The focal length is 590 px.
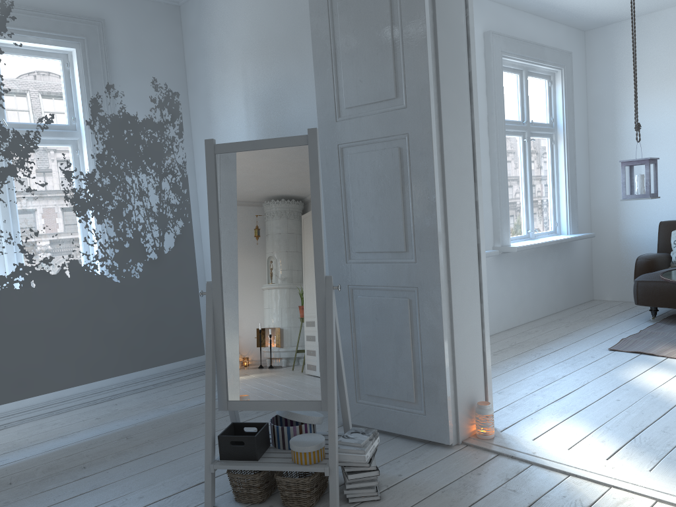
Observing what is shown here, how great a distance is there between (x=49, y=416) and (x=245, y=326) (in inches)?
79.6

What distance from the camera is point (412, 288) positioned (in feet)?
9.13

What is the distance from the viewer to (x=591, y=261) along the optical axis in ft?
20.6

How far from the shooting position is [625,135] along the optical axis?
588cm

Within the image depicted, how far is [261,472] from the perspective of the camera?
236 centimetres

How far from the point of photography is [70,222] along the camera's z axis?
154 inches

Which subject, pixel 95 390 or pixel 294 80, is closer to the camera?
pixel 294 80

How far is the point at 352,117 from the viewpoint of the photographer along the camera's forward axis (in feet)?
9.47

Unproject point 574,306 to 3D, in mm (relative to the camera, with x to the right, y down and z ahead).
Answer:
(2421, 435, 6004)

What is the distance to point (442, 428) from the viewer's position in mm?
2768

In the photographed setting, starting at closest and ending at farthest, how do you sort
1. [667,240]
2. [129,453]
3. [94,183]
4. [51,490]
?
1. [51,490]
2. [129,453]
3. [94,183]
4. [667,240]

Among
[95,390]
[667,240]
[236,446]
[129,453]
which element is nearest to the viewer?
[236,446]

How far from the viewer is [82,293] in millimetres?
3345

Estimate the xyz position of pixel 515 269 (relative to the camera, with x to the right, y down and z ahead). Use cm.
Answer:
(160, 4, 525)

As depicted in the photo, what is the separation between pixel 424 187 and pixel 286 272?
774mm

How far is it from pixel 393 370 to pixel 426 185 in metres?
0.93

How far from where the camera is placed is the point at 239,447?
2.37m

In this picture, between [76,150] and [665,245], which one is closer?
[76,150]

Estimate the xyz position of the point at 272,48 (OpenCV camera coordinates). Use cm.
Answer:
(-39, -130, 354)

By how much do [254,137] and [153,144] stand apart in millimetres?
628

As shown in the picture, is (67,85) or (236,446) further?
(67,85)

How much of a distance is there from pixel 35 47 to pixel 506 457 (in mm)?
3648

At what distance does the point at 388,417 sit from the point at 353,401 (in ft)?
0.74
